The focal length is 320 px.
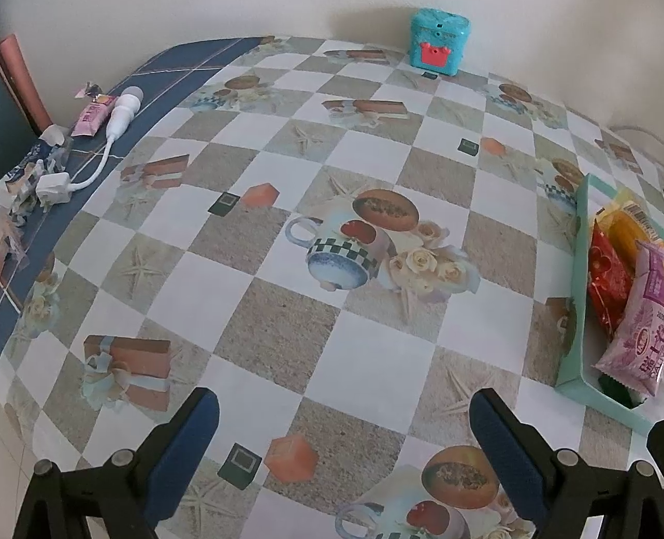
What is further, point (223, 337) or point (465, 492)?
point (223, 337)

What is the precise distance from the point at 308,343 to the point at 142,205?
0.705 ft

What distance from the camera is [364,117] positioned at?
1.040 ft

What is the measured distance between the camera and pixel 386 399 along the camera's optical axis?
177 mm

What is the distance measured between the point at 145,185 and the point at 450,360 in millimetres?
321

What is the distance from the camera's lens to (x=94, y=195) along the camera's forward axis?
285 millimetres

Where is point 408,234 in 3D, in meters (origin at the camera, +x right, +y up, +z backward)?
(0.058, 0.028, -0.238)

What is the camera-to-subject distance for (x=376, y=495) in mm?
147

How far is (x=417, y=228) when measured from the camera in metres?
0.240

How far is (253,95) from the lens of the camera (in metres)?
0.355

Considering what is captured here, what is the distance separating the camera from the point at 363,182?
0.872 feet

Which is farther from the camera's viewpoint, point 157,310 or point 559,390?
point 157,310

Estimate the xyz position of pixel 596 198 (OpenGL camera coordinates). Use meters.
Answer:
(0.284, 0.087, -0.250)

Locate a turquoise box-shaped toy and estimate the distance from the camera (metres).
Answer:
(439,40), 0.333 metres

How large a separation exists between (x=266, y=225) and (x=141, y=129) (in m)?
0.276

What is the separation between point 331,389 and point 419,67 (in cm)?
44.9

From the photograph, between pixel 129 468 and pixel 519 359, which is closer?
pixel 129 468

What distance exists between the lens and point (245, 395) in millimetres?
180

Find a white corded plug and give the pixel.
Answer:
(54,188)
